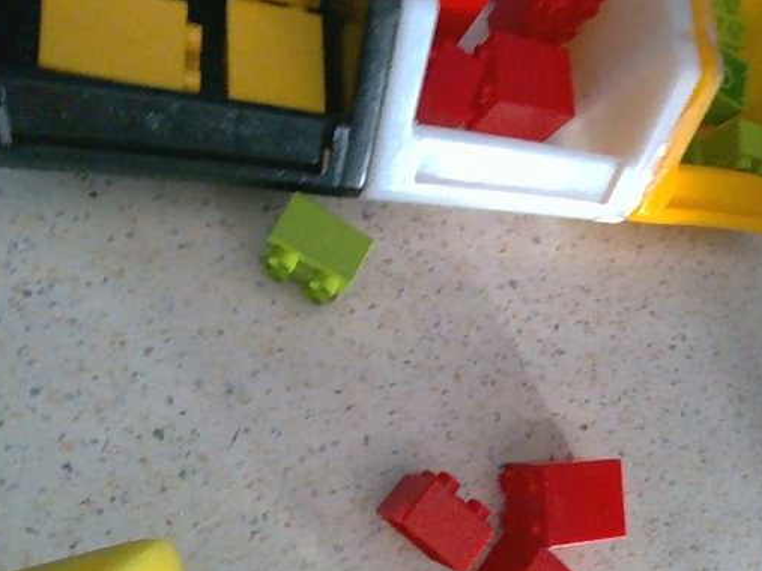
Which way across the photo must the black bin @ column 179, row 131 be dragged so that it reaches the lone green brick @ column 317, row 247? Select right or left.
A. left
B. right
B
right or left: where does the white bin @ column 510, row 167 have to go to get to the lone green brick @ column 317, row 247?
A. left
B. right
A
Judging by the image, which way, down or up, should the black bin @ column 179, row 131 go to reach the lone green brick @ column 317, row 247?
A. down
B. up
A
